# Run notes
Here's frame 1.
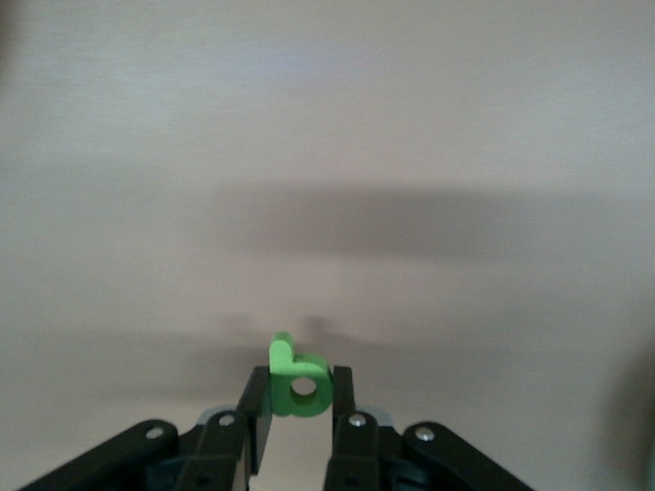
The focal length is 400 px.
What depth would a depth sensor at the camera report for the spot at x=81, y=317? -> 18.2 cm
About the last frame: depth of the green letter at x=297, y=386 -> 16.3 cm
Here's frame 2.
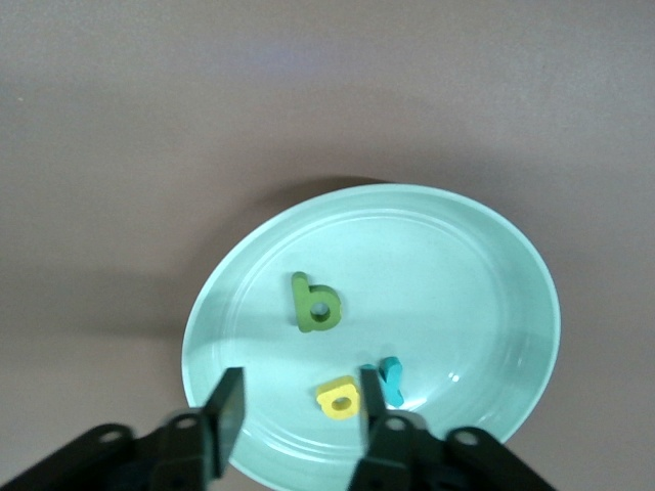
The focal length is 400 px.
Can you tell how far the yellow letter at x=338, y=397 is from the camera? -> 23.1 cm
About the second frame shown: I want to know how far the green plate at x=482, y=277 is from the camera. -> 21.4 cm
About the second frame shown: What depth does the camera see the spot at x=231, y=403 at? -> 14.2 cm
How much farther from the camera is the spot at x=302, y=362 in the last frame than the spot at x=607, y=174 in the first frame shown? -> 4.8 cm
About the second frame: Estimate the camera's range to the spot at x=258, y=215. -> 19.8 cm
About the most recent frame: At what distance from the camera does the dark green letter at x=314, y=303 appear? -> 21.2 cm
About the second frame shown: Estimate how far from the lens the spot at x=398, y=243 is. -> 20.5 cm
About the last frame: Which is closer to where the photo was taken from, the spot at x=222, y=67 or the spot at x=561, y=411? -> the spot at x=222, y=67
